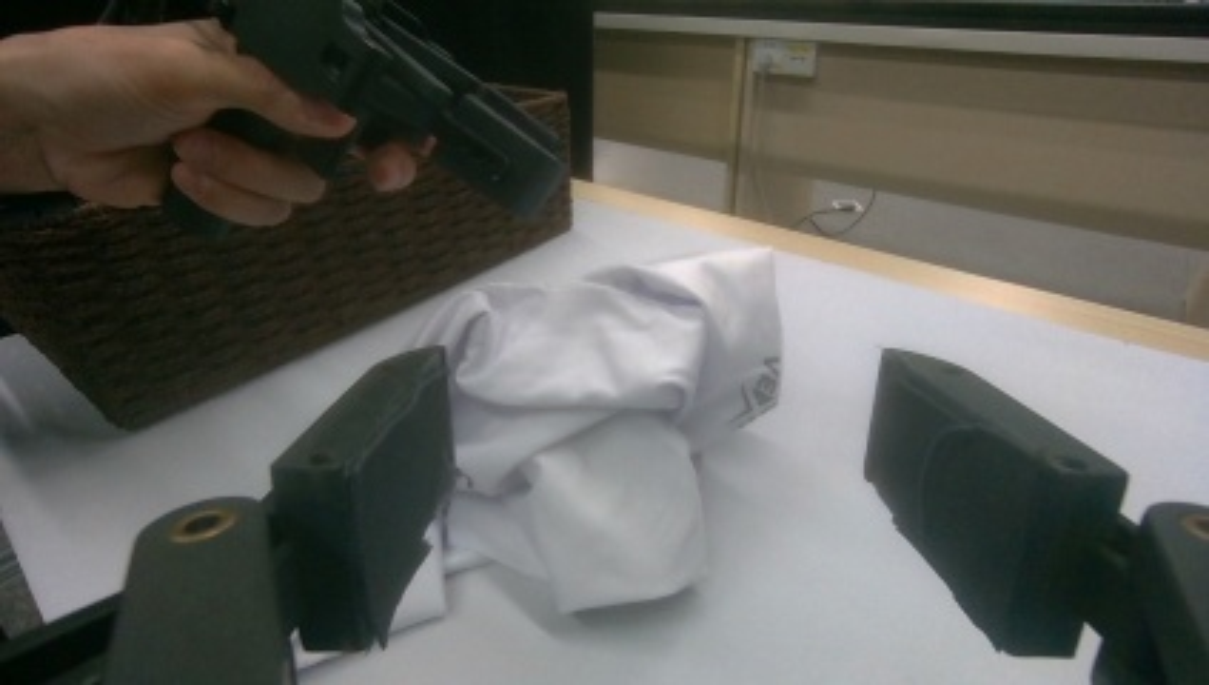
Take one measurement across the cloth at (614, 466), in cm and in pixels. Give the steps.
Actual size ≈ 12.4 cm
Edge pixels: (592, 275), (630, 601)
Apparent size = √((630 - 592)² + (601 - 275)²) = 328 px
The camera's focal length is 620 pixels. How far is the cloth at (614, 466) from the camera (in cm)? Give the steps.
Depth = focal length × actual size / apparent size = 620 × 12.4 / 328 = 23.4 cm
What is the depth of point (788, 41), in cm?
152.6
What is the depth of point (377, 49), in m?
0.18
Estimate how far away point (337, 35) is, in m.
0.18
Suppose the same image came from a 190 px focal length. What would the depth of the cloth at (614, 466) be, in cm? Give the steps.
Depth = focal length × actual size / apparent size = 190 × 12.4 / 328 = 7.2 cm
